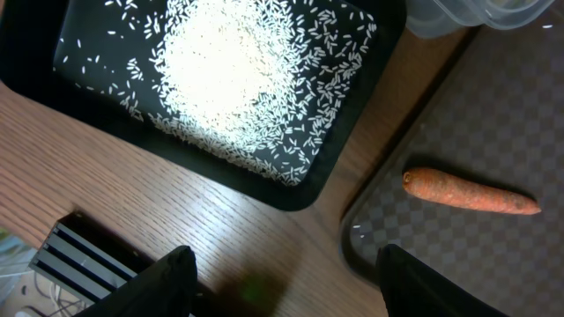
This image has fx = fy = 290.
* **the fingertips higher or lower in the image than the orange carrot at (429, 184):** lower
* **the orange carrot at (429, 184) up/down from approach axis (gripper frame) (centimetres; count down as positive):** 5.2
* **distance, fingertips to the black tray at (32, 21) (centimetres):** 27.6
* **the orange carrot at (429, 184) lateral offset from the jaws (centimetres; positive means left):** -12.2
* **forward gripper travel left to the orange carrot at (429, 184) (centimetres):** 13.5
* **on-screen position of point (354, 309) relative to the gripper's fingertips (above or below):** below
